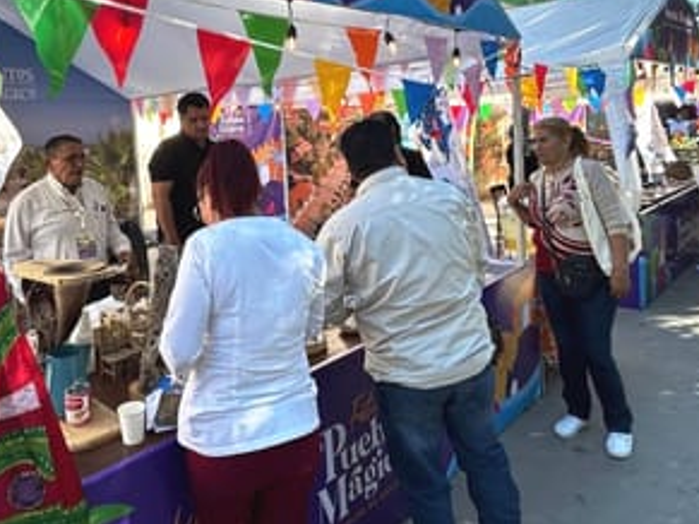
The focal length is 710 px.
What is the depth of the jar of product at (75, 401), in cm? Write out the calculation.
Opposite edges: (77, 381), (77, 426)
Real span ≈ 13.2 cm
Span in pixels = 426 − 381 = 45 px
Depth = focal length × real span ÷ span in pixels = 710 × 13.2 ÷ 45 = 208.3 cm
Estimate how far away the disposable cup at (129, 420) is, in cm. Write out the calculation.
Opposite edges: (130, 400), (133, 446)
Real span ≈ 12.4 cm
Span in pixels = √((133 − 130)² + (446 − 400)²) = 46 px
Depth = focal length × real span ÷ span in pixels = 710 × 12.4 ÷ 46 = 191.4 cm
